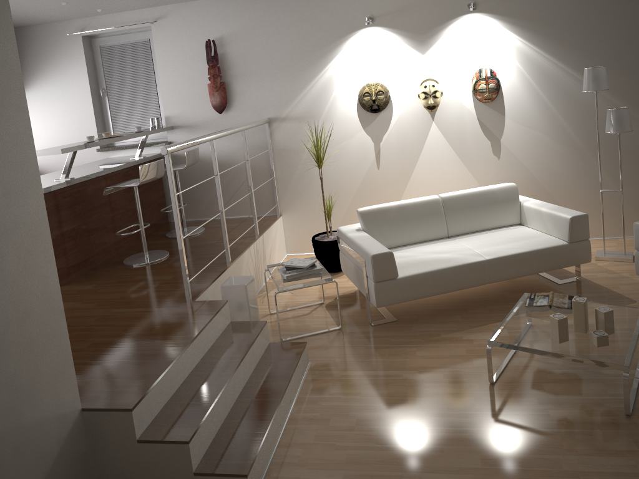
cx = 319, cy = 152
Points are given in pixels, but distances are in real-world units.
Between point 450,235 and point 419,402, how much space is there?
1.81 m

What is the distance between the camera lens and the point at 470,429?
2.72m

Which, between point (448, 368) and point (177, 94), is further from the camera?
point (177, 94)

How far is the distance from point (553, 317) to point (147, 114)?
472cm

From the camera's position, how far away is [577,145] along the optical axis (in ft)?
17.1

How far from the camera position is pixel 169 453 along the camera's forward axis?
7.93 feet

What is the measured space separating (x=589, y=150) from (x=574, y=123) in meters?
0.30

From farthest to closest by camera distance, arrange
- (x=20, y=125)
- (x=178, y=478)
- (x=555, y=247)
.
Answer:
1. (x=555, y=247)
2. (x=178, y=478)
3. (x=20, y=125)

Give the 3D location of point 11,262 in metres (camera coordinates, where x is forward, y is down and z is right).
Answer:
(2.15, 0.44, -1.21)

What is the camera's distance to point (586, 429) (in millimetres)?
2620

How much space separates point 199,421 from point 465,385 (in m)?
1.50

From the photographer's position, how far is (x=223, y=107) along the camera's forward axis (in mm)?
5763

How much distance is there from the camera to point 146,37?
19.8 ft

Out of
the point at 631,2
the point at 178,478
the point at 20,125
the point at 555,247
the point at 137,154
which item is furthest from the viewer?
the point at 137,154

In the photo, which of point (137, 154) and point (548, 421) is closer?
point (548, 421)

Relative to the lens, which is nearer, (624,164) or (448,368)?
(448,368)

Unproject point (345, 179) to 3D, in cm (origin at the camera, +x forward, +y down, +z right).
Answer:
(569, 28, 27)

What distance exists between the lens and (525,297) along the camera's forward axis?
3573 mm

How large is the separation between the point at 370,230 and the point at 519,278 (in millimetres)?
1321

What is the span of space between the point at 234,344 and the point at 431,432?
4.00ft

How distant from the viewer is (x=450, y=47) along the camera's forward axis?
530cm

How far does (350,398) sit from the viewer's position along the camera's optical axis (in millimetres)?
3103

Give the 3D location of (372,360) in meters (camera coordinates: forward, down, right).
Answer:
(3.49, 1.33, 0.34)
